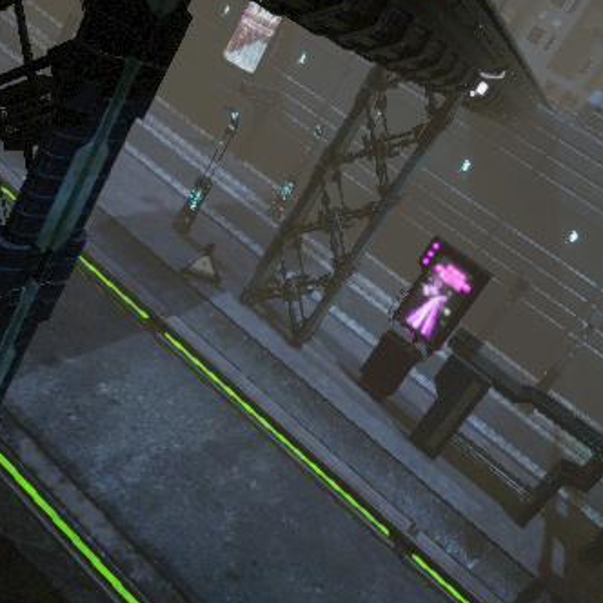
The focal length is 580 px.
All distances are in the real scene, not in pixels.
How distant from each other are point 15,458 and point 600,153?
87.8 ft

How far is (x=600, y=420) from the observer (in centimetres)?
2992

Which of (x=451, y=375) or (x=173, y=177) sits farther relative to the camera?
(x=173, y=177)

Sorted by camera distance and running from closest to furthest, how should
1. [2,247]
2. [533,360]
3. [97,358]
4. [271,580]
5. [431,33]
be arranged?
[2,247], [431,33], [271,580], [97,358], [533,360]

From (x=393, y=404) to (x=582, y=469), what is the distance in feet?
21.3

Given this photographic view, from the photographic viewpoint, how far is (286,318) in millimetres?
22666

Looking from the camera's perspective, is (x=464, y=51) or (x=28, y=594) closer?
(x=28, y=594)

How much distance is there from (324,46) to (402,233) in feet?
38.6

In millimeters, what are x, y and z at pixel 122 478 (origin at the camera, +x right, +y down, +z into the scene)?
(-4131, 4026, 15077)

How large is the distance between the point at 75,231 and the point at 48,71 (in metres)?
29.0

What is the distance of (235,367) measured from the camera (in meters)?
19.3

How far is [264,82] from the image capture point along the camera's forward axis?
34167 millimetres

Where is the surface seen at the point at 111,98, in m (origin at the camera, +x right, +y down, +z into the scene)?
(-1.98, -2.17, 6.10)

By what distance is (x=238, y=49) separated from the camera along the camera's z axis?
3446cm

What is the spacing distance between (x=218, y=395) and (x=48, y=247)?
40.6ft

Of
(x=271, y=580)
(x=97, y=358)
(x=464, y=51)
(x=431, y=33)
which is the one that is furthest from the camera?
(x=97, y=358)

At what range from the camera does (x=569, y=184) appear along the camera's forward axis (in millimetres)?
27710

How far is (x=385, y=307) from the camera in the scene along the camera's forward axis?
28429mm

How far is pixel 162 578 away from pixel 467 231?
23.2 meters

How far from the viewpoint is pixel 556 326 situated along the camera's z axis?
97.2ft

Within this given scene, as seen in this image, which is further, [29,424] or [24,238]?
[29,424]

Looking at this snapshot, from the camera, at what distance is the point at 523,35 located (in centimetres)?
3926

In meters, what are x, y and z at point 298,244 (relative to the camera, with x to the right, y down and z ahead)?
(-0.02, -2.24, 21.54)
